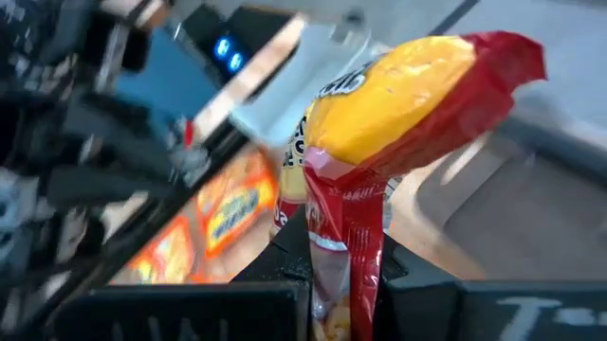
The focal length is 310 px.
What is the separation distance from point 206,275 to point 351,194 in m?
0.398

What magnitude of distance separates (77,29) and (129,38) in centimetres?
3.7

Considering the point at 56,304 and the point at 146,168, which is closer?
the point at 146,168

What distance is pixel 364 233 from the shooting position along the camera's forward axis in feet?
0.207

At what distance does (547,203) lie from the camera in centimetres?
26.9

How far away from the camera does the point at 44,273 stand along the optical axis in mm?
206

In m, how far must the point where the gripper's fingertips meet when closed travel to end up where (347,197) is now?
0.048

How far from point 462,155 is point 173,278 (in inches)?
15.12

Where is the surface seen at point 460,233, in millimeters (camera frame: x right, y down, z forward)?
(150, 60, 292)

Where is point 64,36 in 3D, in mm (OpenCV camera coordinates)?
(-141, -80, 182)

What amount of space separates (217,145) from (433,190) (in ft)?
1.104

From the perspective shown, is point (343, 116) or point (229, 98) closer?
point (343, 116)

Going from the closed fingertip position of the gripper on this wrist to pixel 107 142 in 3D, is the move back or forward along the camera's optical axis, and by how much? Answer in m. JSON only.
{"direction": "forward", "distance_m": 0.070}

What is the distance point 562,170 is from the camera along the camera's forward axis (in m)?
0.274

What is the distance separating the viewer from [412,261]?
67 millimetres

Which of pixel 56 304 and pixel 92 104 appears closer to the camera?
pixel 92 104

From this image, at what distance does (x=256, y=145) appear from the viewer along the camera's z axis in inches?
18.82

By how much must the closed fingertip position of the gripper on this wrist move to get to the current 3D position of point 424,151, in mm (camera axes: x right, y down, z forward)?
(14, -22, -48)

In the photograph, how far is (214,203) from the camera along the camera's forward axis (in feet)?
1.478

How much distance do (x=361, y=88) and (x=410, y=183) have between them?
0.298 m

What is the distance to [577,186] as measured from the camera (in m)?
0.264

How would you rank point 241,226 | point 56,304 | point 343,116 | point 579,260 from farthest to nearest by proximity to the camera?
1. point 56,304
2. point 241,226
3. point 579,260
4. point 343,116

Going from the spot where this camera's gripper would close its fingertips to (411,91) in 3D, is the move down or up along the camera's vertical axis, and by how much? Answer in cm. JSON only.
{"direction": "up", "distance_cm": 3.3}

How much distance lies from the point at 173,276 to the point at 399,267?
16.26 inches

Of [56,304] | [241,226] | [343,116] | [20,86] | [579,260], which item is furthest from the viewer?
[56,304]

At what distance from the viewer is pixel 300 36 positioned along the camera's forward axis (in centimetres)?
44.6

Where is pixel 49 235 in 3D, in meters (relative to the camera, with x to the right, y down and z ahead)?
(-0.169, 0.044, 0.205)
